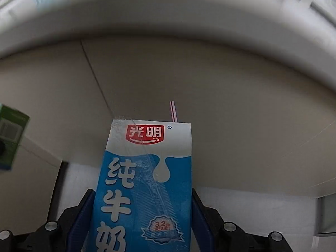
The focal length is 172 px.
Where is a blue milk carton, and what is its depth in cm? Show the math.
Location: (144, 191)
Endpoints: (95, 189), (192, 196)
Apparent size = √((192 − 95)² + (196 − 189)²) = 97 px
Physical size ≈ 6.0 cm
Distance = focal length × physical size ÷ apparent size = 172 × 6.0 ÷ 97 = 10.6 cm
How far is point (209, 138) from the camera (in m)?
0.306
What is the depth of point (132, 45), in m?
0.150
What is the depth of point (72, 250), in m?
0.065
